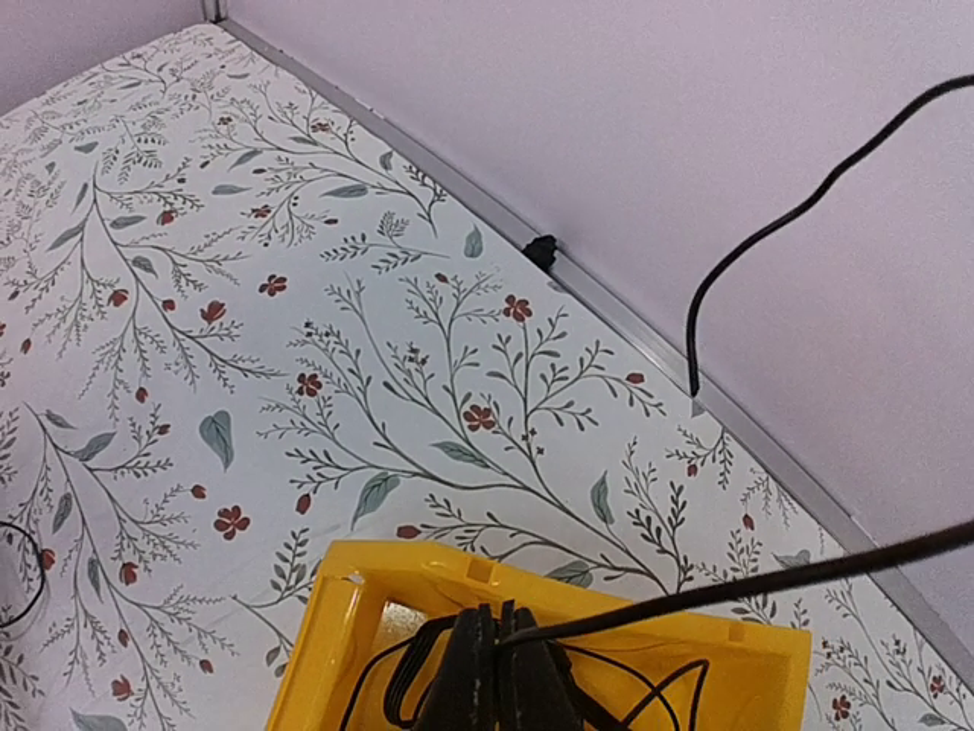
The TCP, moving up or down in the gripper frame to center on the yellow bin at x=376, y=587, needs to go 6.1 cm down.
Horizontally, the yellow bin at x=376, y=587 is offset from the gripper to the left.
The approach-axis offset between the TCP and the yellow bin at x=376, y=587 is 6.1 cm.
